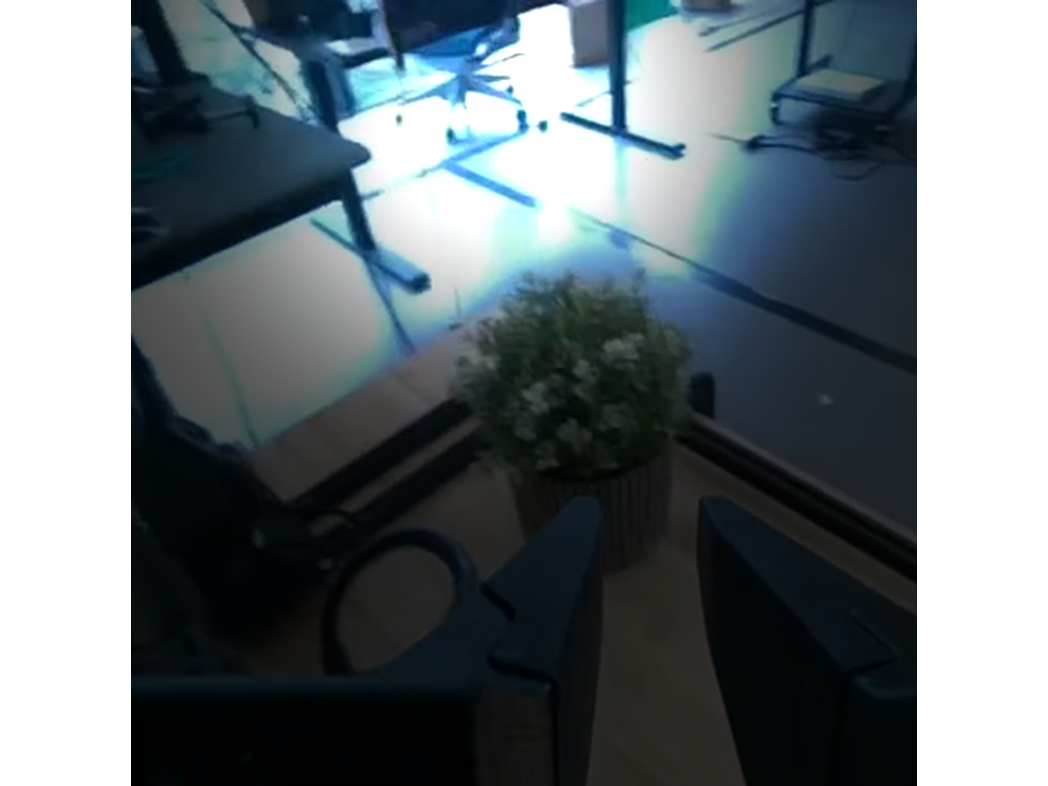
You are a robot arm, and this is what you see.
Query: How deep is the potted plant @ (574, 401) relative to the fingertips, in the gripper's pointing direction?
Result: That'd be 13.4 in.
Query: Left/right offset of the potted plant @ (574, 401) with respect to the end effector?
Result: Just about 0.7 in to the left.
